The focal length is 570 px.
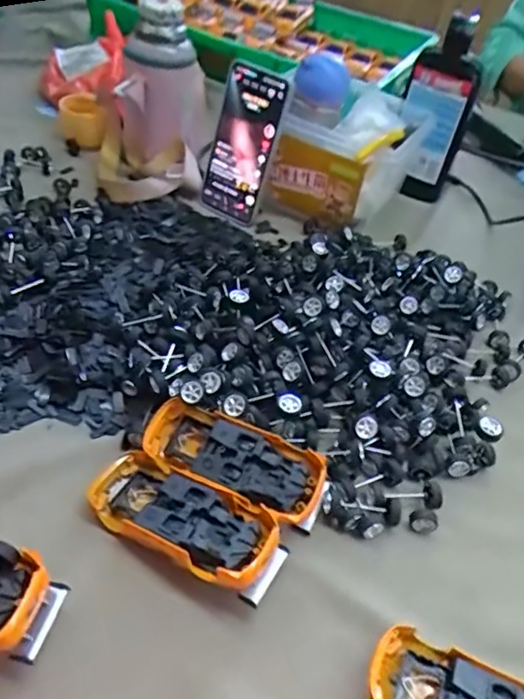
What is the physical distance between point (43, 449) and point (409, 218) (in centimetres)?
50.6

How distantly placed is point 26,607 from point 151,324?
245 mm

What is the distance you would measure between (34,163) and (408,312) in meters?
0.442

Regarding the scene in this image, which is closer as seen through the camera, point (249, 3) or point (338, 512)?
point (338, 512)

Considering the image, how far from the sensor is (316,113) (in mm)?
638

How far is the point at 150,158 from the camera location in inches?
26.13

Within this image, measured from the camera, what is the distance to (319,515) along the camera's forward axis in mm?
407

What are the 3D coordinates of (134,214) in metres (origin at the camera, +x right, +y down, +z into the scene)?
(-0.137, -0.146, 0.619)

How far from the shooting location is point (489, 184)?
2.776ft

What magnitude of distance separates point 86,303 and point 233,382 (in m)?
0.159

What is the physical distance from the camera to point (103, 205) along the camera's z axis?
61.0 cm

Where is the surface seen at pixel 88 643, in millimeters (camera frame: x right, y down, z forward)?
(-101, 171, 335)

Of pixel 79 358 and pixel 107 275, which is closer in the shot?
pixel 79 358

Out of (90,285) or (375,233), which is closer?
(90,285)

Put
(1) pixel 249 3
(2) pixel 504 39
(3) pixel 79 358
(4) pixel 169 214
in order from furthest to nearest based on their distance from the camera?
(2) pixel 504 39, (1) pixel 249 3, (4) pixel 169 214, (3) pixel 79 358

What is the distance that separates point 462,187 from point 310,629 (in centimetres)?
63.5

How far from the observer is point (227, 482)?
1.298 feet

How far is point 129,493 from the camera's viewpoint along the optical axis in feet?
1.309

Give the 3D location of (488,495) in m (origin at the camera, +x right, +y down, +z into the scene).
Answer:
(0.177, 0.114, 0.445)

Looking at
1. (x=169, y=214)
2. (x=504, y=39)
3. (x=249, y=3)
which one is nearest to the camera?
(x=169, y=214)

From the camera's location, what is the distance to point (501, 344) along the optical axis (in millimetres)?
553

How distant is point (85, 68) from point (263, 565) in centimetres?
62.2

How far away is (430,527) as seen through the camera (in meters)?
0.413
